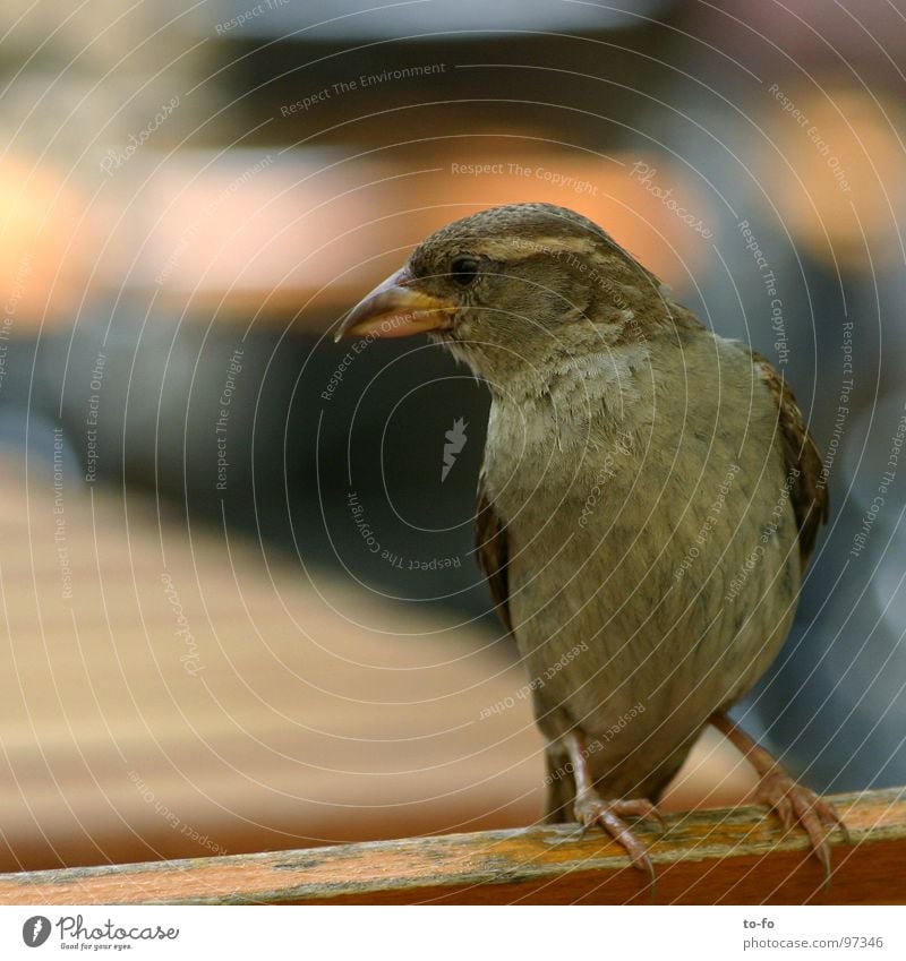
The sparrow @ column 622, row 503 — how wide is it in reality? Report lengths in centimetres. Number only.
5.4
